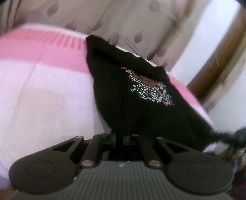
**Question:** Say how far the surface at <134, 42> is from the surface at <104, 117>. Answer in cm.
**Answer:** Approximately 58.8 cm

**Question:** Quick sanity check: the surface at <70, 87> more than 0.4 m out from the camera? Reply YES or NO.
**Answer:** NO

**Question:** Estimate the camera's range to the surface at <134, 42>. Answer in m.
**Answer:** Approximately 0.617 m

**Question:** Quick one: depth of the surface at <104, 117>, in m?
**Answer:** Approximately 0.187 m

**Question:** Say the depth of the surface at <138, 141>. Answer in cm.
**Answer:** Approximately 9.2 cm

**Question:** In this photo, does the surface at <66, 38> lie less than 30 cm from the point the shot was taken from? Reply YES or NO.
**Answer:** NO

